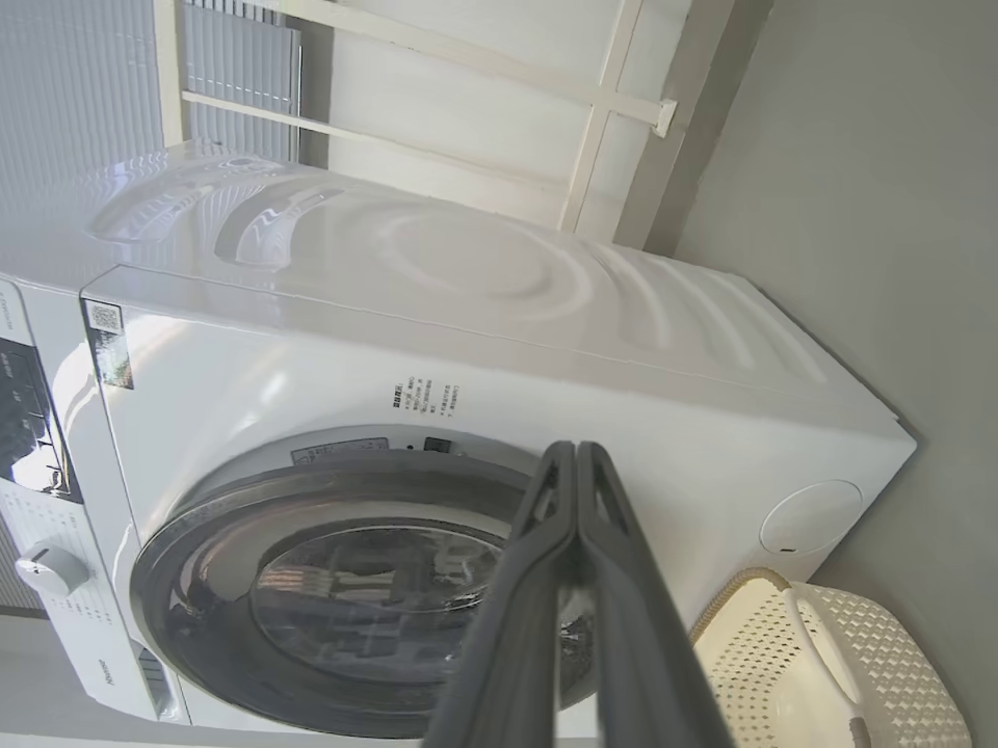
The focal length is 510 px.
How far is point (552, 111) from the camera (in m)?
1.02
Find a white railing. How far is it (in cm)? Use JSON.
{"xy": [480, 58], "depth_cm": 93.2}
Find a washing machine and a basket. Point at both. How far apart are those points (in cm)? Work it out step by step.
Washing machine: pixel (277, 354), depth ≈ 34.0 cm
Basket: pixel (859, 702), depth ≈ 34.3 cm
Offset in the image plane ≈ 46.6 cm
Depth offset = 34.3 - 34.0 = 0.3 cm
Distance = sqrt(offset in the image plane^2 + depth offset^2) = sqrt(46.6^2 + 0.3^2) = 46.6 cm
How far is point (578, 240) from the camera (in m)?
0.66
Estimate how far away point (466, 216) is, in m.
0.62
